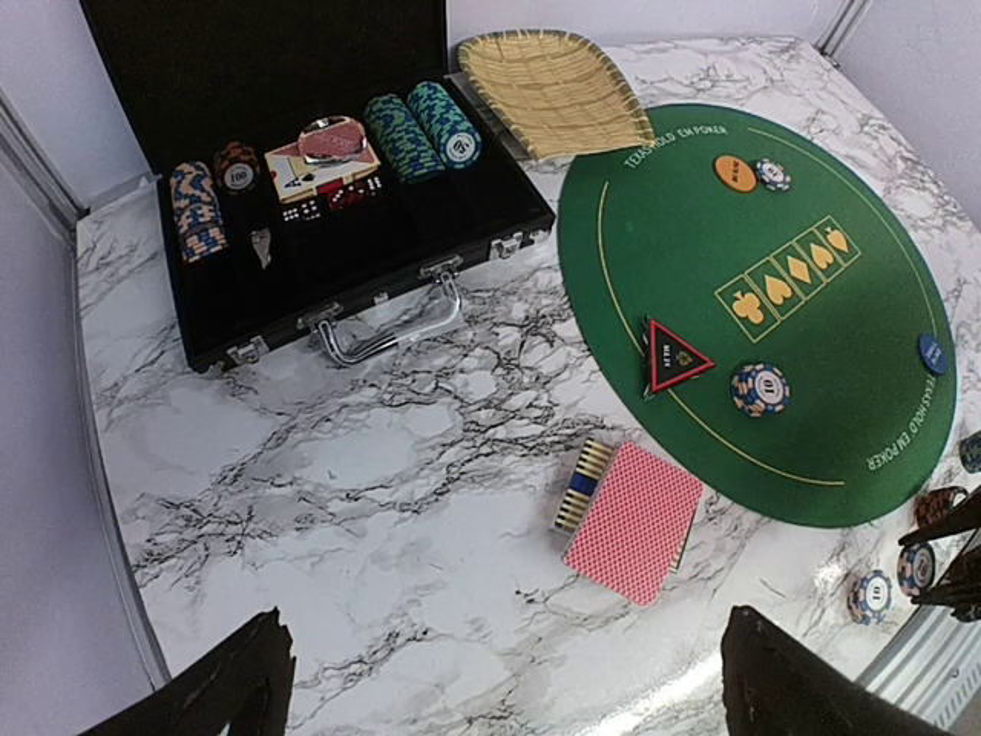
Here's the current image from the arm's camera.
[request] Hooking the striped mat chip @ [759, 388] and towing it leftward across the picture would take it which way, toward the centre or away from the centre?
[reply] toward the centre
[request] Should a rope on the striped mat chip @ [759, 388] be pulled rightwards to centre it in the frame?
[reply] no
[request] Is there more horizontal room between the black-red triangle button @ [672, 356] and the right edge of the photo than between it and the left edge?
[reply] no
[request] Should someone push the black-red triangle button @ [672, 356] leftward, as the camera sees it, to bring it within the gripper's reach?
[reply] yes
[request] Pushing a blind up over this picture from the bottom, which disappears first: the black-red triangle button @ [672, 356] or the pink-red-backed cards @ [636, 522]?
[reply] the pink-red-backed cards
